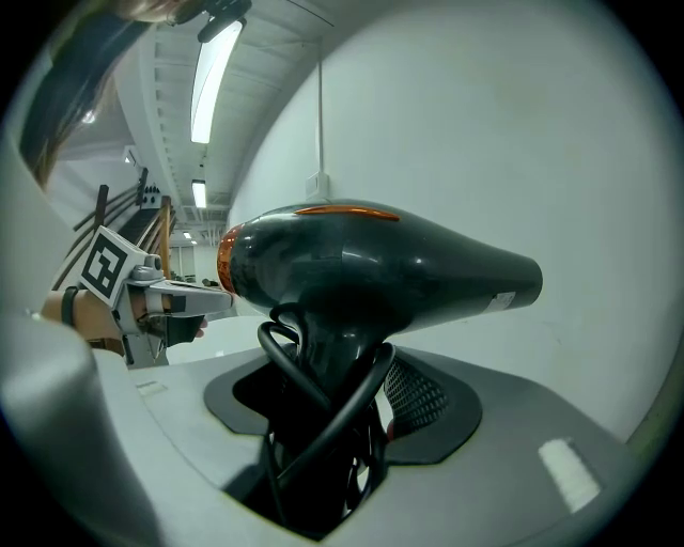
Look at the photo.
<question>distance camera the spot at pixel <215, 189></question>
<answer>Around 255.0 cm</answer>
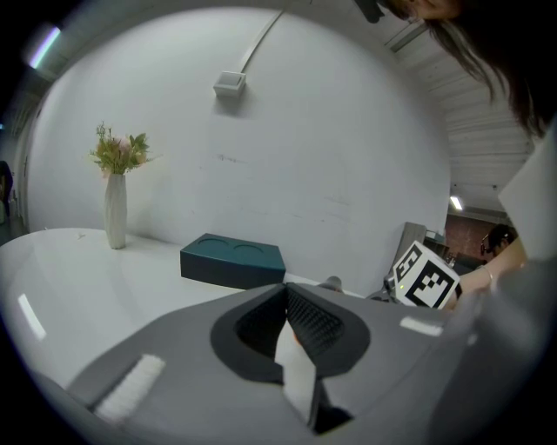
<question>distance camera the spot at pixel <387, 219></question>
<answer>Around 53.6 cm</answer>
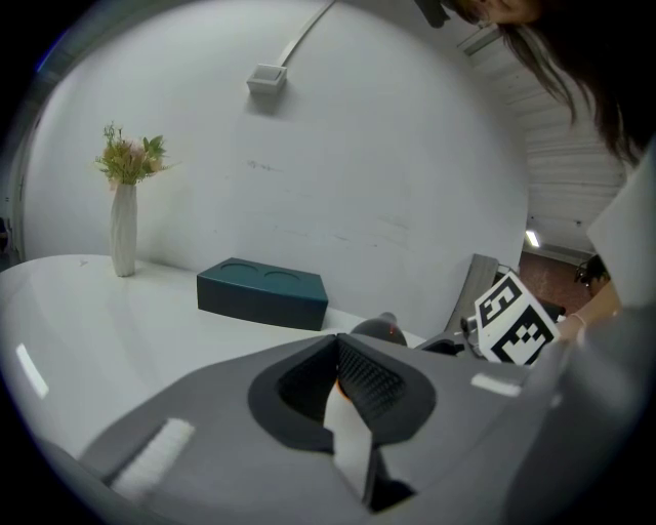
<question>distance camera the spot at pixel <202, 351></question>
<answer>Around 15.5 cm</answer>
